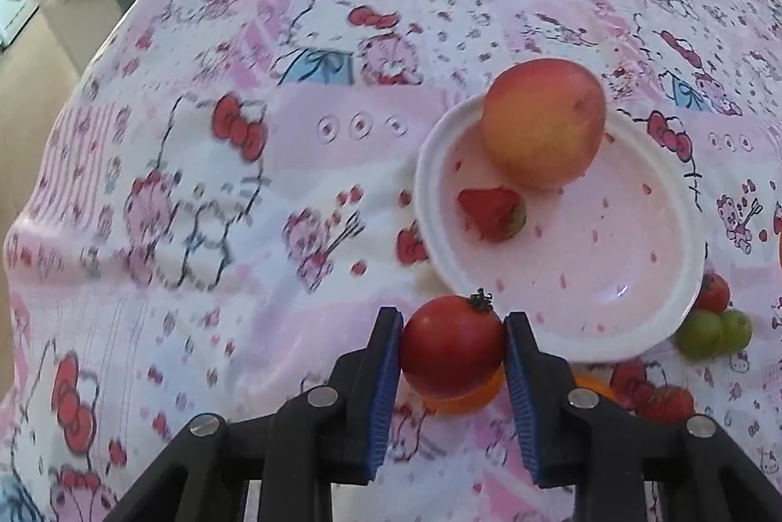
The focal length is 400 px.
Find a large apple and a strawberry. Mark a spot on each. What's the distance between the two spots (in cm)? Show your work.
Large apple: at (543, 123), depth ≈ 20.6 cm
Strawberry: at (490, 213), depth ≈ 22.4 cm
Difference in the image plane ≈ 5.5 cm
Depth difference = 22.4 - 20.6 = 1.8 cm
Straight-line distance = sqrt(difference in the image plane^2 + depth difference^2) = sqrt(5.5^2 + 1.8^2) = 5.8 cm
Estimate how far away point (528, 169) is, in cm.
22.3
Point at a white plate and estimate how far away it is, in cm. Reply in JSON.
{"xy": [655, 323], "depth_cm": 20.7}
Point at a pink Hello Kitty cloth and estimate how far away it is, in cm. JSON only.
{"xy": [253, 193], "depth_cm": 22.0}
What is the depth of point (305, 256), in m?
0.217
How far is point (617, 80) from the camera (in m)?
0.312
